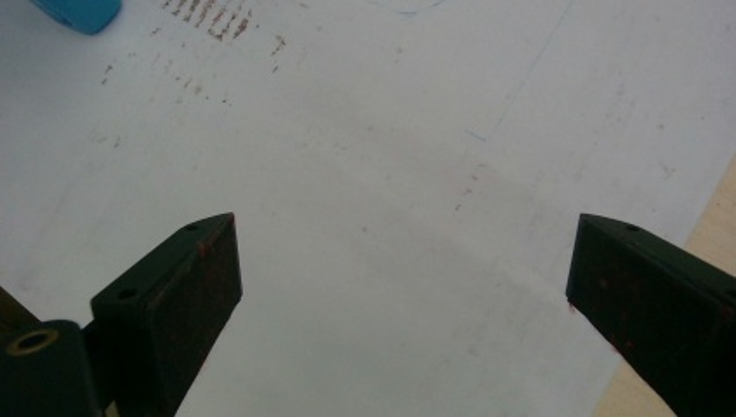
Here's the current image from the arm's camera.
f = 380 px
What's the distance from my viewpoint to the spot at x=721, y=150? 8.2 in.
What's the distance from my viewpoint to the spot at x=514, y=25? 9.4 in.
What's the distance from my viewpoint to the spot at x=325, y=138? 9.3 in.
